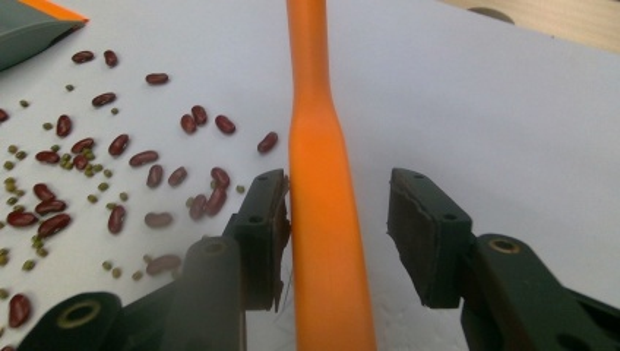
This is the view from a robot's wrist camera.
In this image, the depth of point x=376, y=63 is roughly 22.7cm.
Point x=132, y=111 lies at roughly 21.6cm from the camera.
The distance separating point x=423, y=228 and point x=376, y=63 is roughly 17.8cm.
